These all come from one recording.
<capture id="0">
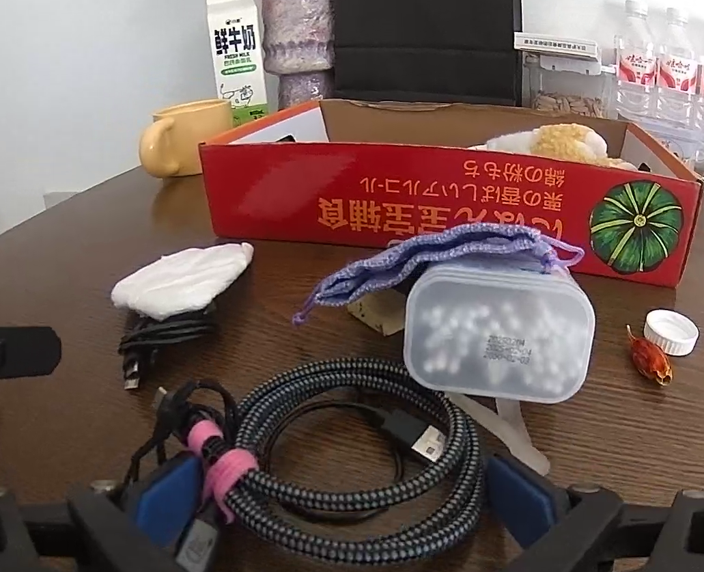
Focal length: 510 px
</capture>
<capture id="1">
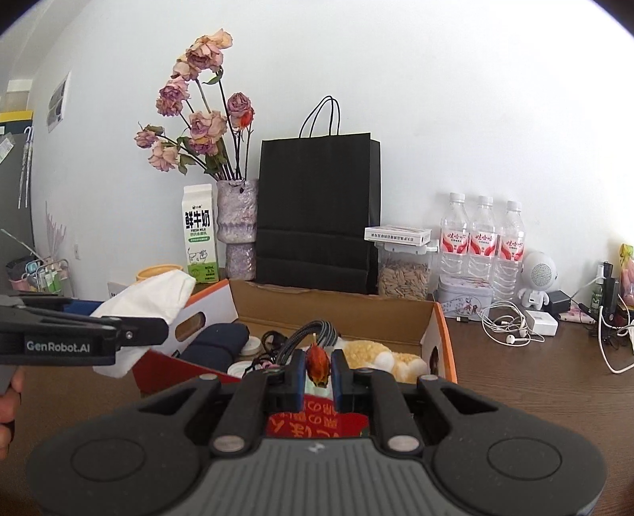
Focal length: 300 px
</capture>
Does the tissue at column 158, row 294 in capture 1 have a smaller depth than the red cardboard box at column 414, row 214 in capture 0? yep
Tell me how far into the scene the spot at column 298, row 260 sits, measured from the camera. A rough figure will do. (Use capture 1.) 63 centimeters
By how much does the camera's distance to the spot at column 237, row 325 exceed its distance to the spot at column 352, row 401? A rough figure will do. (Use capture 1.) 30 centimeters
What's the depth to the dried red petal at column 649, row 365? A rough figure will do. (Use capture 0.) 20 centimeters
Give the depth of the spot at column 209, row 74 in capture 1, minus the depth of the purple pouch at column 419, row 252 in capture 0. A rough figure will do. 54 centimeters
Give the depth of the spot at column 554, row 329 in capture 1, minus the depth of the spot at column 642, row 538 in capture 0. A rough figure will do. 32 centimeters
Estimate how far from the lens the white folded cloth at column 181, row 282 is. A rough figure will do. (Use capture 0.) 26 centimeters
